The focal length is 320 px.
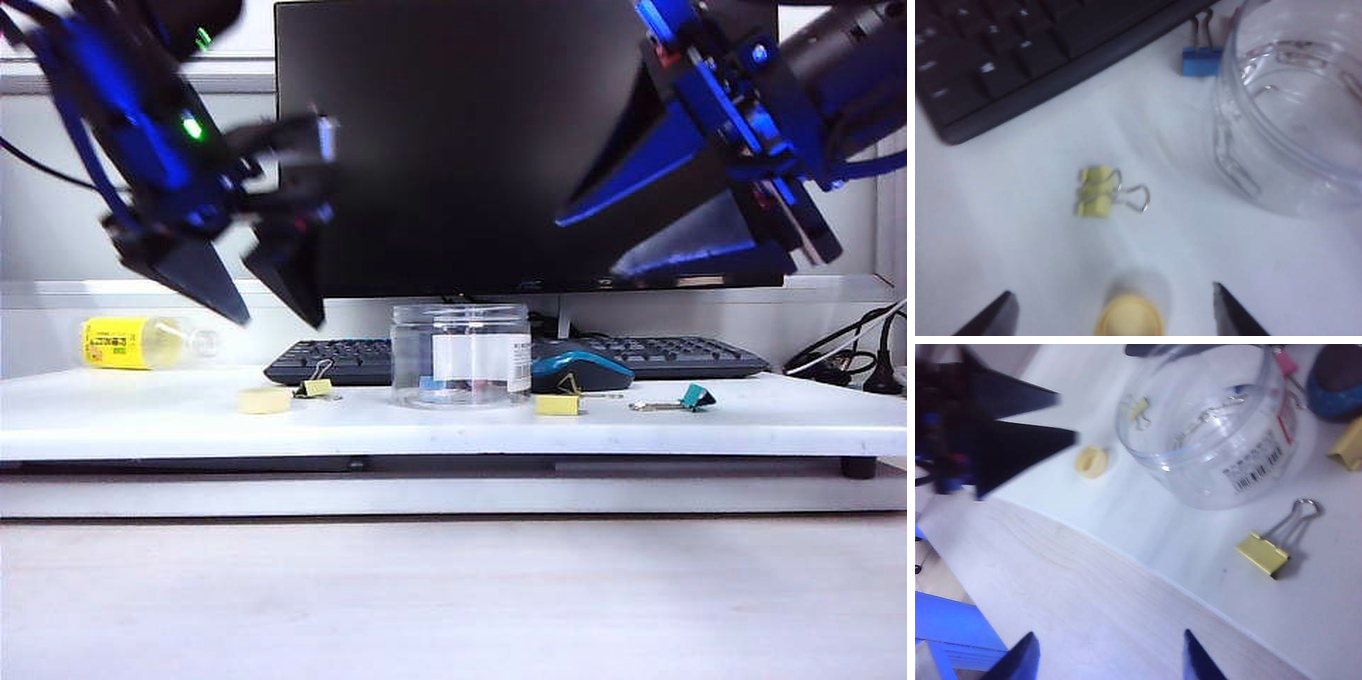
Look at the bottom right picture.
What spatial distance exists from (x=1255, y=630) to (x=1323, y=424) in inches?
5.12

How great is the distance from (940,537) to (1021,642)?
2.034 feet

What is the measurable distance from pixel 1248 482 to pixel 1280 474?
0.027m

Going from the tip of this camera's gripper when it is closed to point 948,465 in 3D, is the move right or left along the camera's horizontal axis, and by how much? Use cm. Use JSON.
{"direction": "left", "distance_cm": 10.4}

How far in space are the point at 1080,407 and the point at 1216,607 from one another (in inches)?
11.44

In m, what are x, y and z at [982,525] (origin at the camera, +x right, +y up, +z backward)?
(-0.260, -0.023, -0.519)

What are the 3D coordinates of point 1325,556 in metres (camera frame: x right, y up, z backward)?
(0.095, -0.024, -0.167)

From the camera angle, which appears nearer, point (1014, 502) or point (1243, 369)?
point (1243, 369)

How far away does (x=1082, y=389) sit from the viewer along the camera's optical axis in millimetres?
398

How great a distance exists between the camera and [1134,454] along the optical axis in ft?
0.613

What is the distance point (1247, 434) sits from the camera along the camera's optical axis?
160mm

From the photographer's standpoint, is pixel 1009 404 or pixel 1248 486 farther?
pixel 1009 404

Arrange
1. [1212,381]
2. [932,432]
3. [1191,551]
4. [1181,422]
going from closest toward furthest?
1. [932,432]
2. [1191,551]
3. [1212,381]
4. [1181,422]

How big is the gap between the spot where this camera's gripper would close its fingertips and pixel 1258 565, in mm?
106

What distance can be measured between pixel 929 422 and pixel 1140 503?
149 millimetres

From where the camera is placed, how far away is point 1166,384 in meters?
0.227

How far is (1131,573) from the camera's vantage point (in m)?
0.309

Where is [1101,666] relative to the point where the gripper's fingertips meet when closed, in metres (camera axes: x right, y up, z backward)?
(-0.027, -0.101, -0.188)

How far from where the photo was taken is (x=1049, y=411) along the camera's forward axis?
0.423m

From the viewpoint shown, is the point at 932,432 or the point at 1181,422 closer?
the point at 932,432

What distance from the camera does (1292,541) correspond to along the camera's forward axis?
0.179 metres

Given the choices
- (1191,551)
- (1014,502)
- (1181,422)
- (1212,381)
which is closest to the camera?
(1191,551)

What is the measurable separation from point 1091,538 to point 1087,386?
0.215m

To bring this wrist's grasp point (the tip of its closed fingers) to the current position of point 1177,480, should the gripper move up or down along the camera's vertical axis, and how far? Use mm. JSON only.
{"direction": "up", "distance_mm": 55}

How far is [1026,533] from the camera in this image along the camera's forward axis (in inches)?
17.15

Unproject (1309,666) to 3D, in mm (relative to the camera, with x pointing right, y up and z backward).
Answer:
(79, -74, -151)

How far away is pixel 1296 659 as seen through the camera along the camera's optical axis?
156 mm
